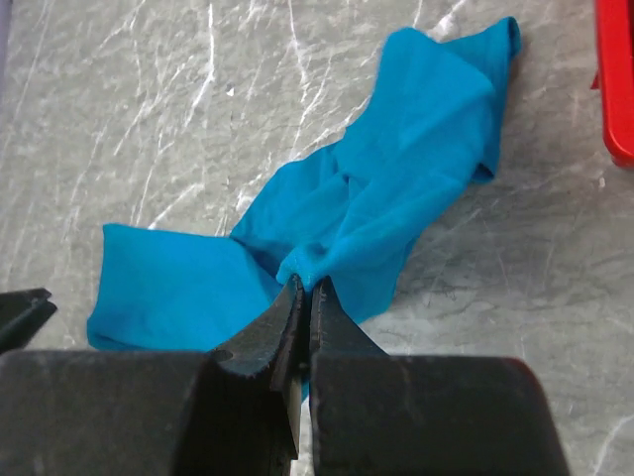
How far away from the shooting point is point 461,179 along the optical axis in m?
0.22

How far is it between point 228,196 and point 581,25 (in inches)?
13.65

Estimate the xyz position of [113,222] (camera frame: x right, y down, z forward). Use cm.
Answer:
(-27.2, -1.7, 49.7)

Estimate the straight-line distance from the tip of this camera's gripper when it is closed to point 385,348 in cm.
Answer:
20.4

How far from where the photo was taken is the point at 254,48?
42.9cm

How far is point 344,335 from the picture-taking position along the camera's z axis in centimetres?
8.8

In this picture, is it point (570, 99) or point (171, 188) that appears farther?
point (171, 188)

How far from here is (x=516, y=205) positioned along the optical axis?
298 millimetres

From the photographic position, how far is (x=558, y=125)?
29.2 centimetres

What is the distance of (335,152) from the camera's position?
352 mm

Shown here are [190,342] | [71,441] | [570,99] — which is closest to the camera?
[71,441]

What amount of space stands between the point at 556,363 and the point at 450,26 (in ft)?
0.94

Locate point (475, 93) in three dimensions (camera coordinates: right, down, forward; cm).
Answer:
(9.9, -9.4, 25.6)

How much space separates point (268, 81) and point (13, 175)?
1.591 ft

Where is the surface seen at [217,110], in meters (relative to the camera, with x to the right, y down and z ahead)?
(-0.122, -0.143, 0.442)

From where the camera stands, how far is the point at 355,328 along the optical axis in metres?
0.09

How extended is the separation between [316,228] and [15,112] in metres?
0.60

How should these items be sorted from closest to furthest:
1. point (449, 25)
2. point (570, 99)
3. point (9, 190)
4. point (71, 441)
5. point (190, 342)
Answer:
point (71, 441) → point (570, 99) → point (449, 25) → point (190, 342) → point (9, 190)

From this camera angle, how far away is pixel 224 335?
0.39 meters

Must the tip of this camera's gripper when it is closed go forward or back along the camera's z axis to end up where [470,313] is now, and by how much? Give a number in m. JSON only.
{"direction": "forward", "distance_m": 0.154}

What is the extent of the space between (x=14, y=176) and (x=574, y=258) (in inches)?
29.91

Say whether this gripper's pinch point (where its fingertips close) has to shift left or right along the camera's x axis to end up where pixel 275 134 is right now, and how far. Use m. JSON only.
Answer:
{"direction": "left", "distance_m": 0.045}

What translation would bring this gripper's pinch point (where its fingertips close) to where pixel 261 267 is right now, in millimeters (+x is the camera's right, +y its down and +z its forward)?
(-57, 12, 232)

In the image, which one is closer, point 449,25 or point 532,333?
point 532,333

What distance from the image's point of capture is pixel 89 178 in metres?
0.53

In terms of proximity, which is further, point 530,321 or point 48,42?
point 48,42

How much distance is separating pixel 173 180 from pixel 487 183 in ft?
1.13
